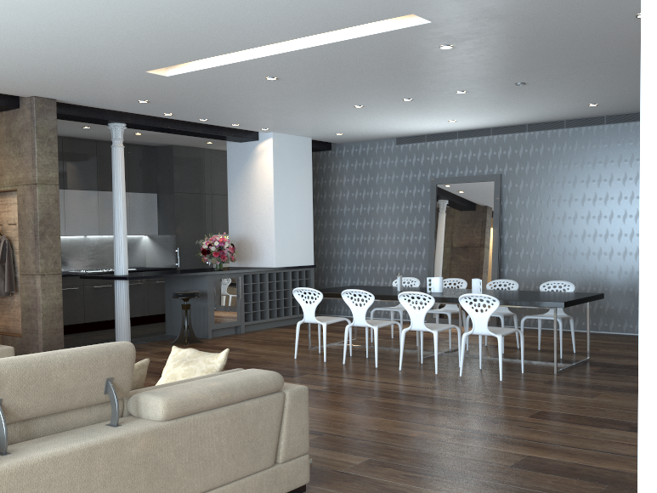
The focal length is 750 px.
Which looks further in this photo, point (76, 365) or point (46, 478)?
point (76, 365)

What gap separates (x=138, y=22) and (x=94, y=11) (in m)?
0.36

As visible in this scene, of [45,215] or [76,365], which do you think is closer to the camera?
[76,365]

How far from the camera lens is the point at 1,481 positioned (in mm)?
2752

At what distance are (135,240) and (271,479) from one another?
9978 mm

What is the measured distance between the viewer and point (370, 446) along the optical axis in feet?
16.3

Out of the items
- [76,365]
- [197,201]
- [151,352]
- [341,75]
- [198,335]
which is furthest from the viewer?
[197,201]

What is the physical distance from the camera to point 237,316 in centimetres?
1100

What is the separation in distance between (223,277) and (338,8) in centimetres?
606

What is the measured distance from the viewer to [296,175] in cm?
1198

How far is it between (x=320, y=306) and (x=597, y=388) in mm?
7207

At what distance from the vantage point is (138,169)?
42.3 ft

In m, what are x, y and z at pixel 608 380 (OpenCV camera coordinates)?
(2.65, 1.26, 6.97)

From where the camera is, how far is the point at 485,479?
13.9 feet

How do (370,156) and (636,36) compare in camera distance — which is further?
(370,156)

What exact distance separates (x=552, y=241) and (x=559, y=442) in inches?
242

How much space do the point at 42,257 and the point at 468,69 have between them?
16.6ft

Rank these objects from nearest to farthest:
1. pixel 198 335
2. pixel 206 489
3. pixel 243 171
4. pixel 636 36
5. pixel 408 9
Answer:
pixel 206 489, pixel 408 9, pixel 636 36, pixel 198 335, pixel 243 171

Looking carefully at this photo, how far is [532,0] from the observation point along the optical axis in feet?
16.9

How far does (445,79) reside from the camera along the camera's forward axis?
25.5ft

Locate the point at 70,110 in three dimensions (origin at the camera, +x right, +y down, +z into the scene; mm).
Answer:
(-3072, -1611, 9178)

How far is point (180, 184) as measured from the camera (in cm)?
1306

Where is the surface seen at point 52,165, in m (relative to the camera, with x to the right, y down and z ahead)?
(-3.10, -0.91, 8.66)
